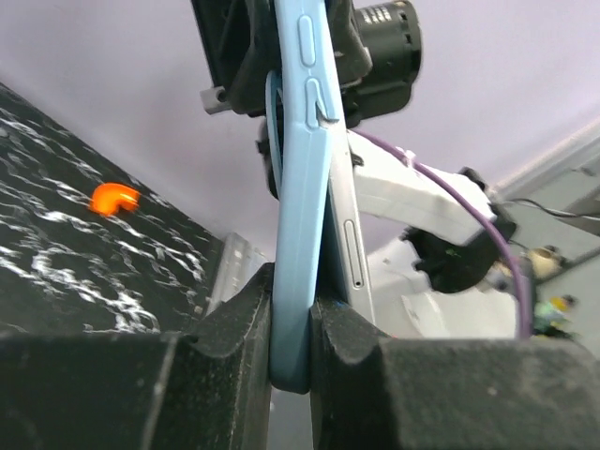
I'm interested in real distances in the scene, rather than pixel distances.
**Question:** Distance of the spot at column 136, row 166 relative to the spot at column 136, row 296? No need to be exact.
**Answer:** approximately 10 inches

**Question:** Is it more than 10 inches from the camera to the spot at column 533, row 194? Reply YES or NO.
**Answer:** YES

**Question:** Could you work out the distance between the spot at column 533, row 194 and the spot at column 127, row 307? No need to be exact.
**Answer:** approximately 28 inches

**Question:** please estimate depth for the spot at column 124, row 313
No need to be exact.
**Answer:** approximately 19 inches

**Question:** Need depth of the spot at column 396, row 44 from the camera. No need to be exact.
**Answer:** approximately 9 inches

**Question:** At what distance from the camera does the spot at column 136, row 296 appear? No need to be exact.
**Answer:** approximately 20 inches

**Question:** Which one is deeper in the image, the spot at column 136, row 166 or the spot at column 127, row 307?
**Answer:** the spot at column 136, row 166

